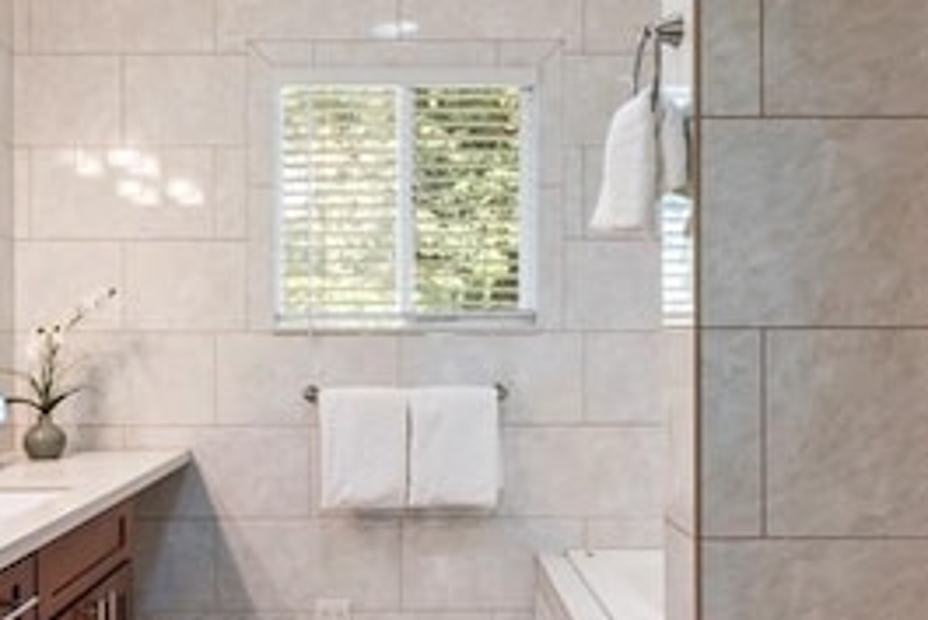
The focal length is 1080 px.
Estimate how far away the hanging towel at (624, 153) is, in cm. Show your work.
Edge pixels: (643, 90), (619, 233)
Physical size ≈ 21.6 cm
Size in pixels = sqrt((643 - 619)^2 + (233 - 90)^2) = 145 px
Distance = focal length * physical size / size in pixels = 1080 * 21.6 / 145 = 160.9 cm
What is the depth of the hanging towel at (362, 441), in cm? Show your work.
Edge pixels: (362, 386), (362, 511)
Physical size ≈ 38.1 cm
Size in pixels = 511 - 386 = 125 px
Distance = focal length * physical size / size in pixels = 1080 * 38.1 / 125 = 329.2 cm
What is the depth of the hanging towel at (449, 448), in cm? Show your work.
Edge pixels: (455, 385), (455, 510)
Physical size ≈ 38.0 cm
Size in pixels = 510 - 385 = 125 px
Distance = focal length * physical size / size in pixels = 1080 * 38.0 / 125 = 328.3 cm
